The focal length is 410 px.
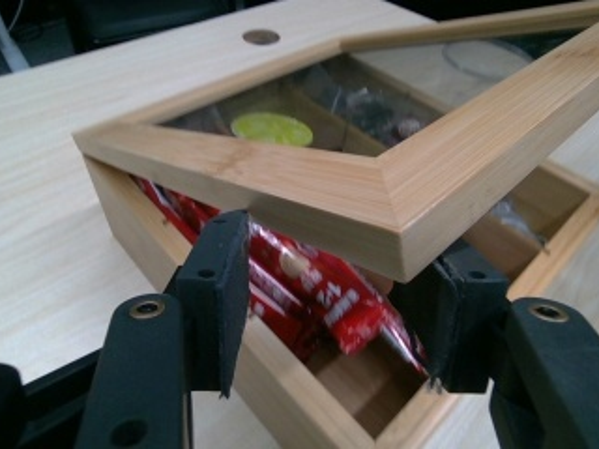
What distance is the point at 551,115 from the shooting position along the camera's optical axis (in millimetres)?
100

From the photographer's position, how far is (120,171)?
0.745ft

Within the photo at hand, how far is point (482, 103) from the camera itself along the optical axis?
0.12 meters

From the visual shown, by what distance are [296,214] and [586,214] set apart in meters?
0.21

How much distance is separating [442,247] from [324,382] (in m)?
0.17

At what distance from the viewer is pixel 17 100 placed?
0.40 metres

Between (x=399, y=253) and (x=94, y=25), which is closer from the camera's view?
(x=399, y=253)

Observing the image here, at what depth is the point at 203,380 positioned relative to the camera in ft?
0.25

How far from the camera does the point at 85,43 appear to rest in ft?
3.34

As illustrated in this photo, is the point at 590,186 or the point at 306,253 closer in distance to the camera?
the point at 306,253

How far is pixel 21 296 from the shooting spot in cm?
25.2

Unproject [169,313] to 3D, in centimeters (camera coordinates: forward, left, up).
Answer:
(6.8, 2.2, -1.5)

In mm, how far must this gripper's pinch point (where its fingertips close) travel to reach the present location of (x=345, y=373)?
140

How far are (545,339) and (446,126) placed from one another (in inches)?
2.52

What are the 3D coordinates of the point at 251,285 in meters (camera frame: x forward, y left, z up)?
(0.192, 0.023, -0.029)

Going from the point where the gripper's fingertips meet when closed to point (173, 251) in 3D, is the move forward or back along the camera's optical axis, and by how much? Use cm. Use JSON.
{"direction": "forward", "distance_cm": 7.9}

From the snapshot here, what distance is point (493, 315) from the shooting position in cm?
7.4

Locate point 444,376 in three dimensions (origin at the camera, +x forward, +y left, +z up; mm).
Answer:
(78, -28, -29)

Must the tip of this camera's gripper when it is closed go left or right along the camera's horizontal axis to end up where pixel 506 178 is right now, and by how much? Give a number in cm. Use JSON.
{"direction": "right", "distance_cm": 4.0}

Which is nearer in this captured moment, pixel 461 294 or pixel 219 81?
pixel 461 294

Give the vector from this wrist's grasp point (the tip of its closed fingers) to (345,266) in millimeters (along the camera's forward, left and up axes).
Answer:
(78, -14, -12)

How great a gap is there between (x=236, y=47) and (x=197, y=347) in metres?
0.50

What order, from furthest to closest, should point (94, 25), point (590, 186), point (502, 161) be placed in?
point (94, 25) > point (590, 186) > point (502, 161)

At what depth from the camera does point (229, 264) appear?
8.0 centimetres

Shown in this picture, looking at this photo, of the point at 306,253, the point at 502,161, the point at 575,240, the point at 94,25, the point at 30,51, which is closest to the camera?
the point at 502,161
